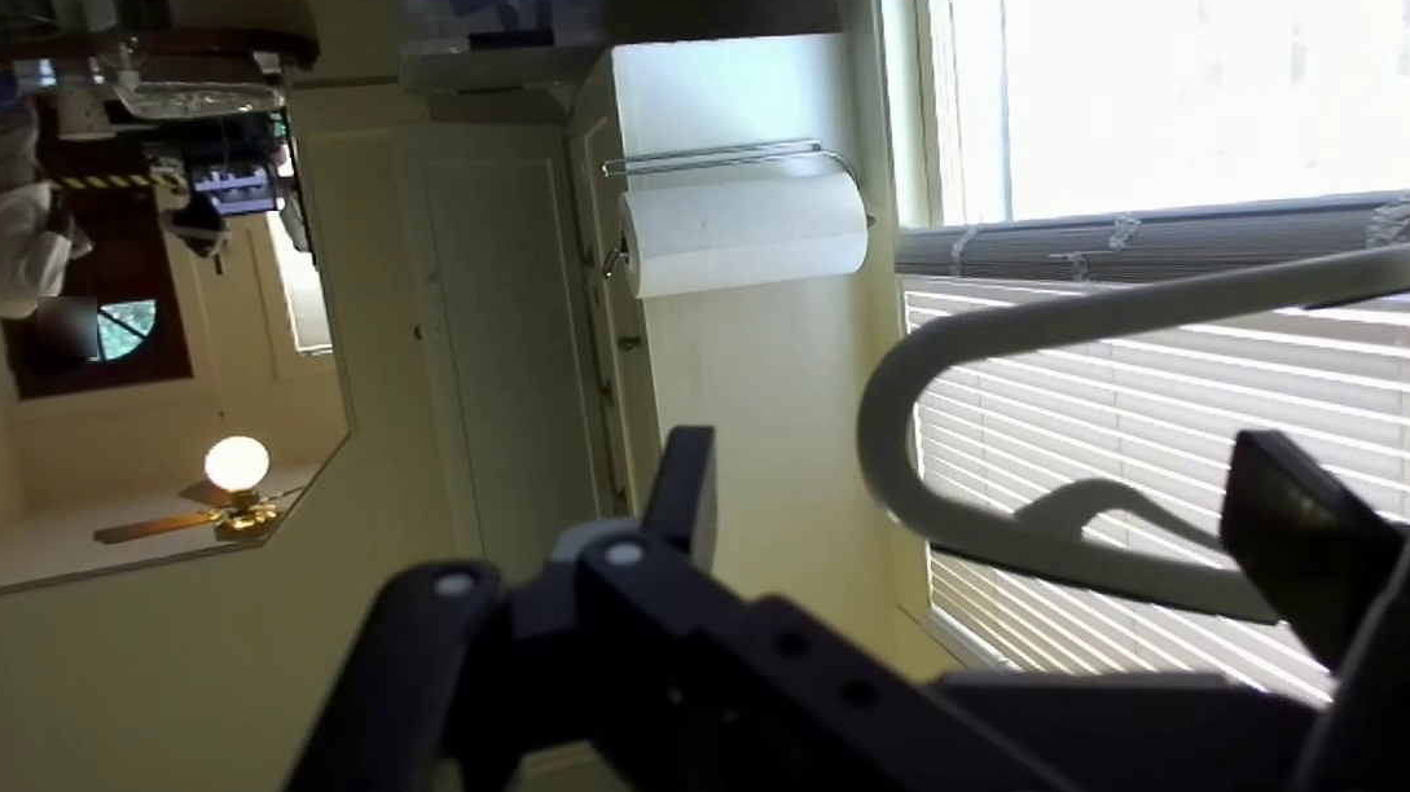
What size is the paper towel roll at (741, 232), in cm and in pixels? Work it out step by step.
True size ≈ 30.1 cm
Endpoints: (626, 245), (865, 219)
Apparent size = √((865 - 626)² + (245 - 219)²) = 240 px
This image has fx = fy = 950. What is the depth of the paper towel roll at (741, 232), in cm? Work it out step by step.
Distance = focal length · true size / apparent size = 950 · 30.1 / 240 = 119.1 cm
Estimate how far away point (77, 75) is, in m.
1.797
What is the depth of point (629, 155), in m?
1.233
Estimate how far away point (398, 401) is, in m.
2.059
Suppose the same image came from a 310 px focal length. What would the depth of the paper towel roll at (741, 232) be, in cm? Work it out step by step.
Distance = focal length · true size / apparent size = 310 · 30.1 / 240 = 38.9 cm
